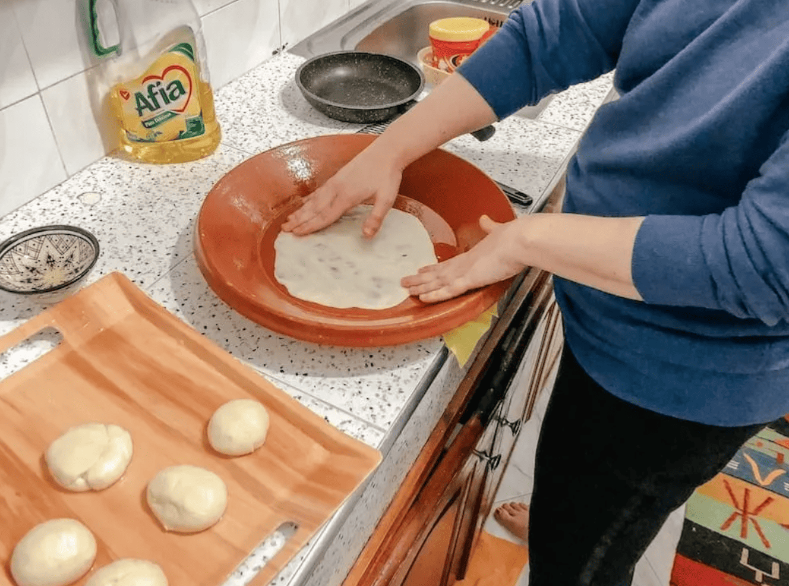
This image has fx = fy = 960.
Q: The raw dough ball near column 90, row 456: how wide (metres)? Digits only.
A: 0.08
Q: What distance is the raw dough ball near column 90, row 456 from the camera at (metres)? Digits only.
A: 0.94
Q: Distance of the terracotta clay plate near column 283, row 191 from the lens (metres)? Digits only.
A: 1.30
